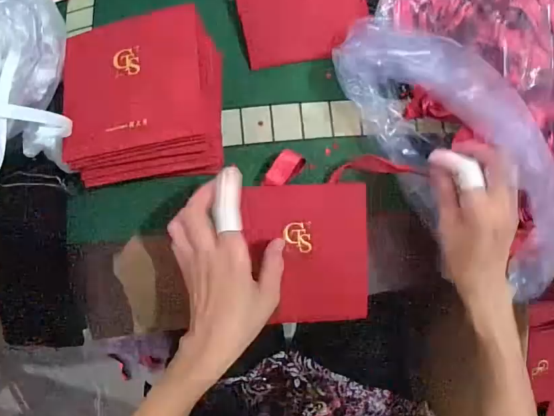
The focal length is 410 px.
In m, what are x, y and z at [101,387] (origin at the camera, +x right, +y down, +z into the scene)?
(-0.424, 0.421, 0.862)

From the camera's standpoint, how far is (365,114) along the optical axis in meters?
0.41

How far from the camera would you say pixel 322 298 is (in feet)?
1.32

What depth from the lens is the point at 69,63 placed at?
1.210ft

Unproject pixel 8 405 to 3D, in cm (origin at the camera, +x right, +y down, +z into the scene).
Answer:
(-70.2, 49.0, 81.6)

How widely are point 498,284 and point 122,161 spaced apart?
35.8cm

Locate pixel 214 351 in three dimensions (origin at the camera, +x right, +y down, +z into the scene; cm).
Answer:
(-5.2, 11.8, 32.6)

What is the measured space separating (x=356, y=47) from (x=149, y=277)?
12.73 inches

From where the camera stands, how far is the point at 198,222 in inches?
13.25

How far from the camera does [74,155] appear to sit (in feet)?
1.19

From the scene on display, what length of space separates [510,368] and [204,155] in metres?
0.35

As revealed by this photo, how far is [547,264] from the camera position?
37.3 centimetres

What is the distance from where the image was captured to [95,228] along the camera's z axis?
41.1 cm

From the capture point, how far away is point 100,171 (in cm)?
37.5

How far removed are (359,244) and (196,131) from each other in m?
0.19

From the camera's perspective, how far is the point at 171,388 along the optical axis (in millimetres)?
326

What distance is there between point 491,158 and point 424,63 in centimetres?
10.5
